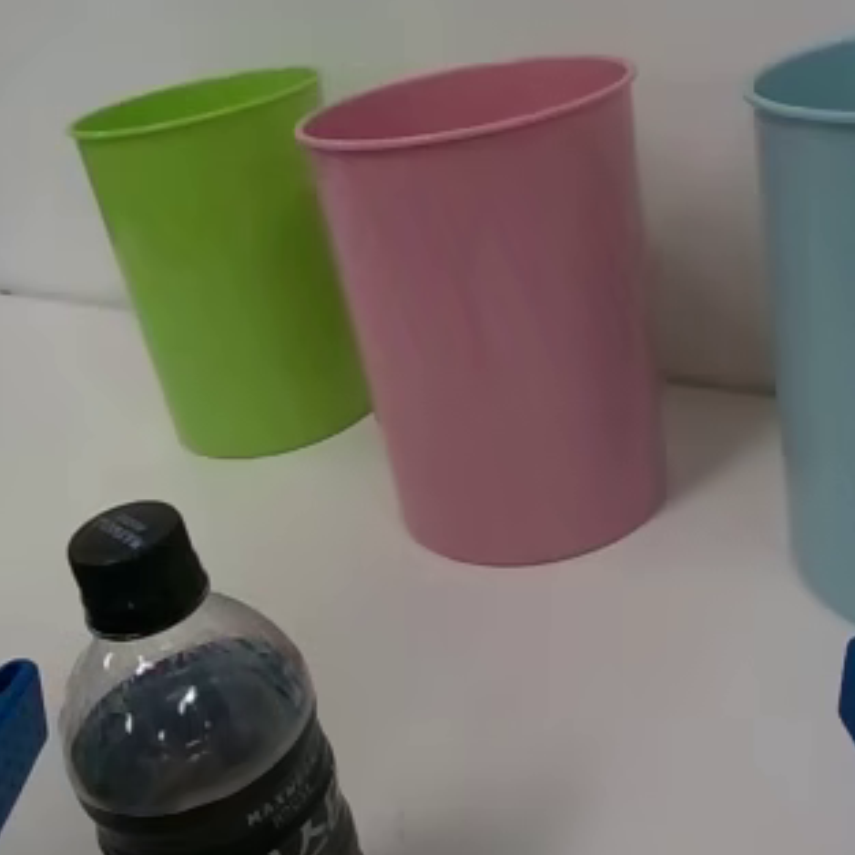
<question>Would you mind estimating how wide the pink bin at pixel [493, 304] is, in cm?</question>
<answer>14.1cm</answer>
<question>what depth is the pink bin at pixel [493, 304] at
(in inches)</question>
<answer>18.7in</answer>
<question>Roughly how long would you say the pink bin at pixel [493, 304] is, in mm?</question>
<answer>263mm</answer>
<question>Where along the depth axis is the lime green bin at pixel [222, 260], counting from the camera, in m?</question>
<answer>0.637m</answer>
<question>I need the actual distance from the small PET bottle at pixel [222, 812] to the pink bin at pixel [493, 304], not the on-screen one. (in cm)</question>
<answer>26.1cm</answer>
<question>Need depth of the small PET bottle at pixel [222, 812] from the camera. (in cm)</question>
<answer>27.1cm</answer>
